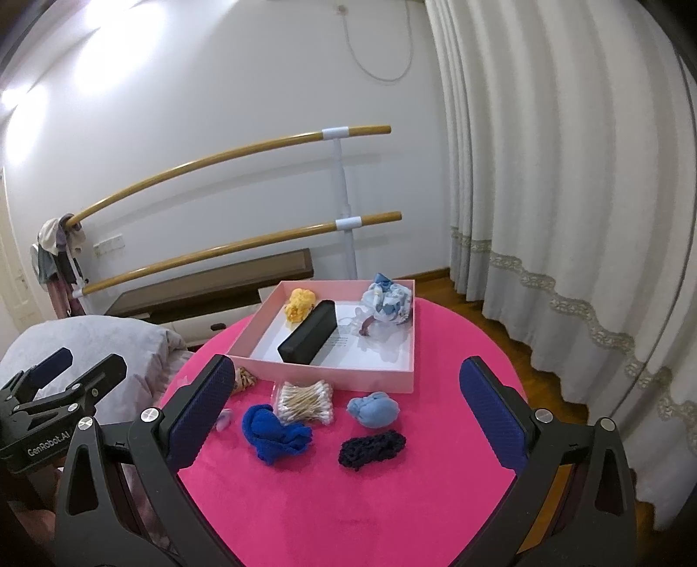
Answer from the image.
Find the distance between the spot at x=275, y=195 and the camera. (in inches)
About 57.6in.
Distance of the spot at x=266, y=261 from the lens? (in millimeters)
About 1533mm.
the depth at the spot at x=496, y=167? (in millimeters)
About 1055mm.
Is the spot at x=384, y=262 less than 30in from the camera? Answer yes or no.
No.
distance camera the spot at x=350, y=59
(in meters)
About 1.166m.
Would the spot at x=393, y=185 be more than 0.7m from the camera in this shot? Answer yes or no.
Yes.
